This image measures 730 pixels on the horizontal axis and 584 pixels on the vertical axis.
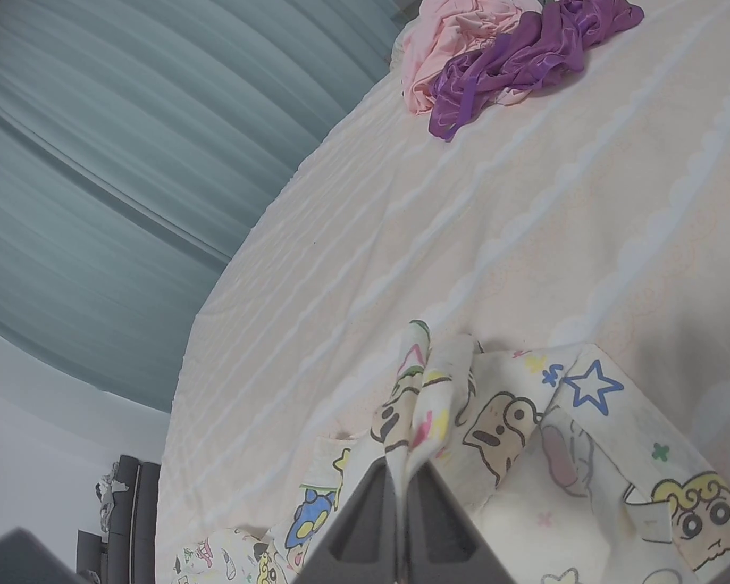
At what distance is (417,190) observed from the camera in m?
0.289

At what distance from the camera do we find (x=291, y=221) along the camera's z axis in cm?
65.5

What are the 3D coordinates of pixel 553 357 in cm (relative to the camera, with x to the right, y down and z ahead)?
(8.9, 3.0, 11.0)

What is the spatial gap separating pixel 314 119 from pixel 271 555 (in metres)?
1.550

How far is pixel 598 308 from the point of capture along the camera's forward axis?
10.8 centimetres

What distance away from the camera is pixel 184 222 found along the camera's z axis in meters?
1.348

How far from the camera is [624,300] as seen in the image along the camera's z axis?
10.0cm

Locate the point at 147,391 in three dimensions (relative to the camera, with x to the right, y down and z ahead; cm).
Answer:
(-177.0, 75.3, 182.0)

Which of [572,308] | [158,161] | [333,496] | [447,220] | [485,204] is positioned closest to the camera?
[572,308]

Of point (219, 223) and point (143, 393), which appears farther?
point (143, 393)

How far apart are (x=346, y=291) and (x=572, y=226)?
0.705 feet

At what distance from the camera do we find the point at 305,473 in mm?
197

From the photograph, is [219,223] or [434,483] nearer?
[434,483]

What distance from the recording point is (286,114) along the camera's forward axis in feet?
4.004

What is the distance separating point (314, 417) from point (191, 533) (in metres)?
0.395

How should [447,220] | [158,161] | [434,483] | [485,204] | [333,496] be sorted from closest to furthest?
[434,483] → [333,496] → [485,204] → [447,220] → [158,161]

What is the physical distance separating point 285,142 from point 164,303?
47.14 inches

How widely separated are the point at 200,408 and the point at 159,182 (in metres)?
1.265

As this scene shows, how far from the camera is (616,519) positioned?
5.9 centimetres

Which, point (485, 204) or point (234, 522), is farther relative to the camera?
point (234, 522)

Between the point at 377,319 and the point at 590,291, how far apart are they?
6.15 inches

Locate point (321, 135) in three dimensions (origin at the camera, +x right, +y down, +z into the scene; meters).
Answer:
(-0.230, -0.799, 1.317)

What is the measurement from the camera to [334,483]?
0.165m
